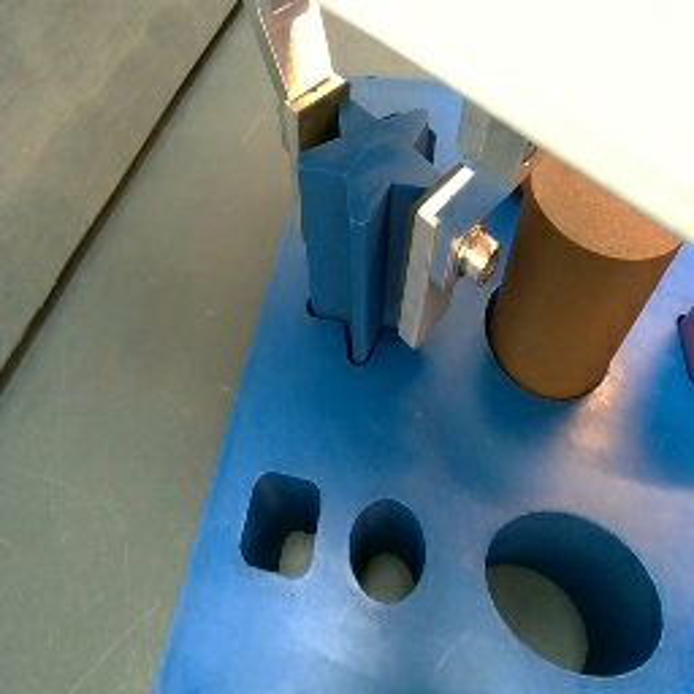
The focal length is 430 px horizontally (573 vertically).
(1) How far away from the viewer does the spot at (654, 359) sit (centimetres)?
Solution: Roughly 14.7 centimetres
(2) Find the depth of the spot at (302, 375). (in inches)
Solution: Roughly 6.3 inches
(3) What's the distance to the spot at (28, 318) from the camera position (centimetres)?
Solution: Roughly 23.7 centimetres
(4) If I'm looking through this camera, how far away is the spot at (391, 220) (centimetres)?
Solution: Roughly 13.4 centimetres
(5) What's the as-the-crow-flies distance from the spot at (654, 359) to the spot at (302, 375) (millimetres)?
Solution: Roughly 125 millimetres
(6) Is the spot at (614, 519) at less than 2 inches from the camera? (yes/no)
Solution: No
